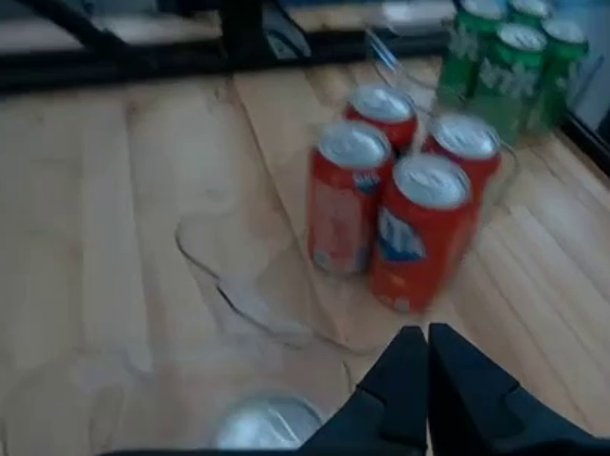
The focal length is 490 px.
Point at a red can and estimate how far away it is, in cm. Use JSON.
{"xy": [425, 219], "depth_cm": 33.0}
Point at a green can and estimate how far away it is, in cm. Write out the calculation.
Position in the image: (504, 93)
Edges: (480, 72), (534, 89)
Size in the image = sqrt((534 - 480)^2 + (89 - 72)^2) = 57 px
Actual size: about 6.3 cm
Depth = focal length * actual size / size in the image = 490 * 6.3 / 57 = 54.2 cm
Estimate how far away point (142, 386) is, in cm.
35.3
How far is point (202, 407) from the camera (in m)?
0.35
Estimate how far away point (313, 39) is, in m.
0.70
